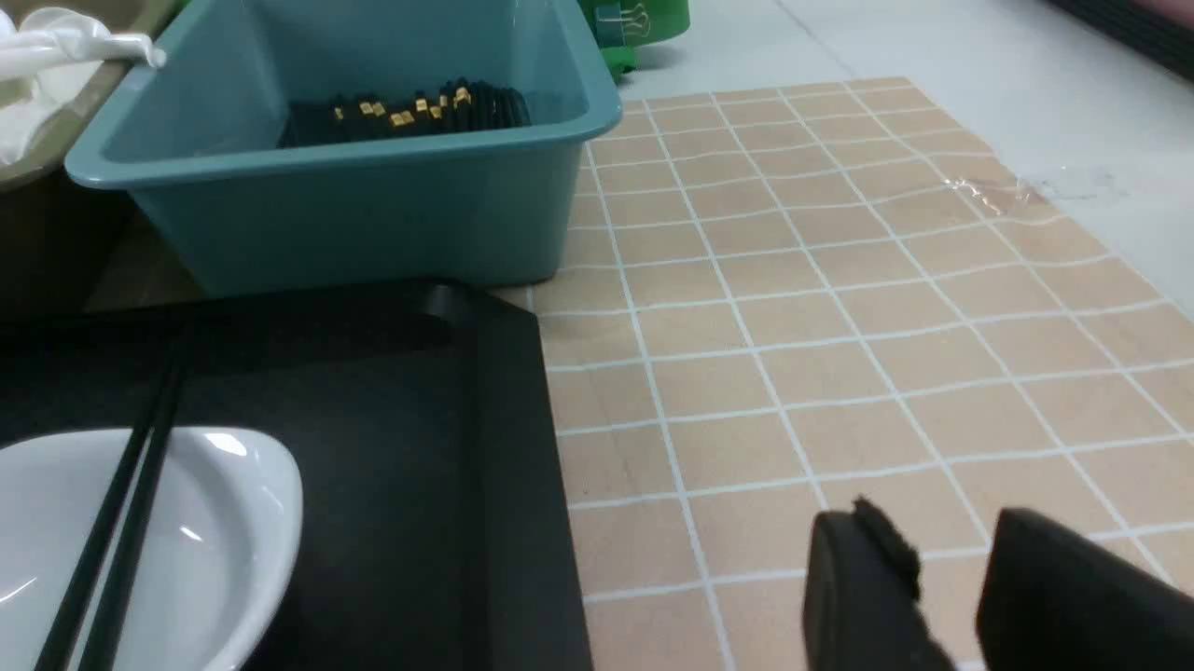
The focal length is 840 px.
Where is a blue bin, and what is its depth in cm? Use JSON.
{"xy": [441, 206], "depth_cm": 36.5}
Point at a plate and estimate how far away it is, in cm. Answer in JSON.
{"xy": [226, 518], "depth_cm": 28.3}
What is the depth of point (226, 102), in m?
0.491
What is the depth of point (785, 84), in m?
0.612
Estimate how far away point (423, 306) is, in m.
0.387
